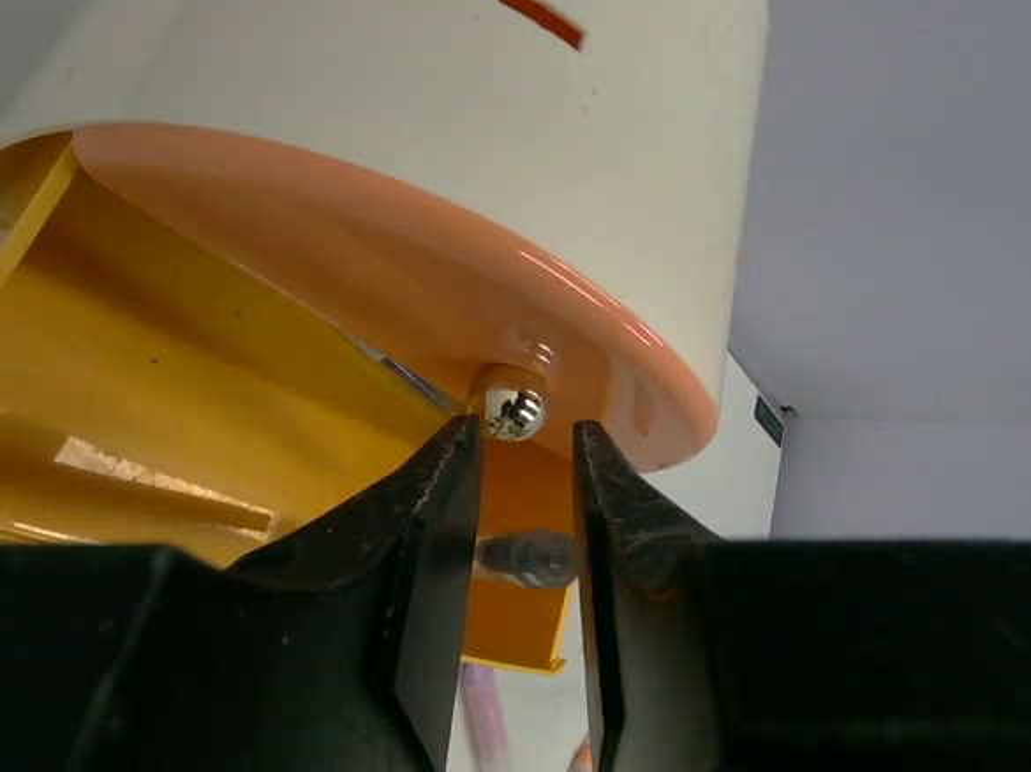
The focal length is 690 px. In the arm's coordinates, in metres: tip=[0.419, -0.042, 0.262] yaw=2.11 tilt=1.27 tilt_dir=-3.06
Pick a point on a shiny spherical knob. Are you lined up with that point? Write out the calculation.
Shiny spherical knob: at (506, 397)
Going straight down, the gripper lands at: (193, 437)
Gap right in the image ≈ 0.026 m
Gap up in the image ≈ 0.010 m
Image right, in the arm's axes = (cos(yaw), sin(yaw)) = (cos(2.11), sin(2.11)) = (-0.513, 0.858)
Image up, in the arm's axes = (-sin(yaw), cos(yaw)) = (-0.858, -0.513)
Move = gap right × image right + gap up × image up = 0.026 × (-0.513, 0.858) + 0.010 × (-0.858, -0.513) = (-0.022, 0.017) m
New position = tip + move = (0.419, -0.042) + (-0.022, 0.017) = (0.397, -0.025) m
Length of the move = √((-0.022)² + 0.017²) = 0.028 m
Lined up (within 0.02 m)? 0.028 ≥ 0.02, so no
